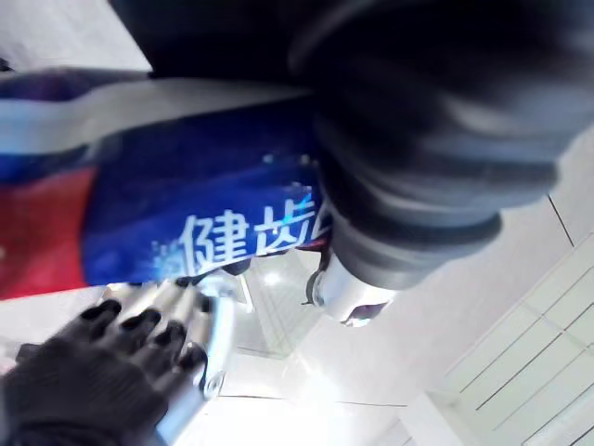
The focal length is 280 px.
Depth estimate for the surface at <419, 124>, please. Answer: Around 2.4 in.
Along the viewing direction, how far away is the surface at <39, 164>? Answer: Around 2.8 in.
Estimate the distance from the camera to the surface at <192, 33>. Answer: Around 2.8 in.
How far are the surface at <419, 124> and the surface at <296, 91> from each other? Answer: Around 1.5 in.
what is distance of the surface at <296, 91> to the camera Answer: Around 3.2 in.
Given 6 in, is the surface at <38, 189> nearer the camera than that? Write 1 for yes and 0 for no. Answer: 1
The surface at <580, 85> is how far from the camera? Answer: Around 2.1 in.
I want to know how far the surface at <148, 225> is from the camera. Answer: Around 3.7 in.
